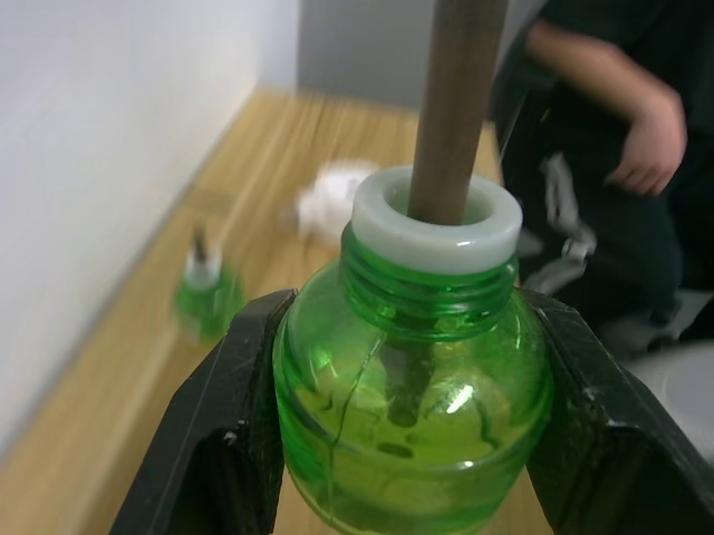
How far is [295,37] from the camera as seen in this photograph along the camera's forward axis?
0.68 m

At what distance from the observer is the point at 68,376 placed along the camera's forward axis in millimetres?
268

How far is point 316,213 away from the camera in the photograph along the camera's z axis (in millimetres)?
340

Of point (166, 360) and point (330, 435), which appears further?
point (166, 360)

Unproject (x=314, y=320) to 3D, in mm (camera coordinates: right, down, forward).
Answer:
(-7, 9, 68)

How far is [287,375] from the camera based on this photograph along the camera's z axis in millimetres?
67

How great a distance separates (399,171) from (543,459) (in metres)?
0.05

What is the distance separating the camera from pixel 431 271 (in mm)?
57

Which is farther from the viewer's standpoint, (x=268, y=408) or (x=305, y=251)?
(x=305, y=251)

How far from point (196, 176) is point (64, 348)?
0.19 meters

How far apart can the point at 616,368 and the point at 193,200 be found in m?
0.37

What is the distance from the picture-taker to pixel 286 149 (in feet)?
1.48

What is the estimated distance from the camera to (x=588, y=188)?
79.3cm

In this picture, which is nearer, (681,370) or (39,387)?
(39,387)

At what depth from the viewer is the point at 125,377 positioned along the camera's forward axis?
269 millimetres

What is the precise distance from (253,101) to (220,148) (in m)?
0.10

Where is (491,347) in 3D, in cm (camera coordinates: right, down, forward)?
(2.0, 1.2, 6.5)

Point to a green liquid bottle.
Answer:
(413, 380)
